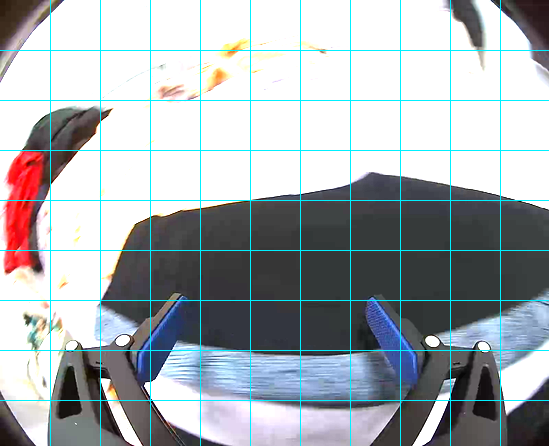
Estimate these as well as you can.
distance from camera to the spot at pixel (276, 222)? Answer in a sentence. The spot at pixel (276, 222) is at a depth of 192 mm.
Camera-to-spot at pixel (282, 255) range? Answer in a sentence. The scene depth at the spot at pixel (282, 255) is 172 mm.
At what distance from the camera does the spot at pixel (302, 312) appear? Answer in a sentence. From where the picture was taken, the spot at pixel (302, 312) is about 142 mm away.
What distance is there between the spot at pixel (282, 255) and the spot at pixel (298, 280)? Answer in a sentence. In the real scene, the spot at pixel (282, 255) and the spot at pixel (298, 280) are separated by 27 mm, point to point.
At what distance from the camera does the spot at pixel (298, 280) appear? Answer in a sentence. From the viewpoint of this photo, the spot at pixel (298, 280) is 156 mm away.
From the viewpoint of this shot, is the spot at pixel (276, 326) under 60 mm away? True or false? false
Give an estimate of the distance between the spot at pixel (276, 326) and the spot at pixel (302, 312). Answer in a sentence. The spot at pixel (276, 326) and the spot at pixel (302, 312) are 22 mm apart.
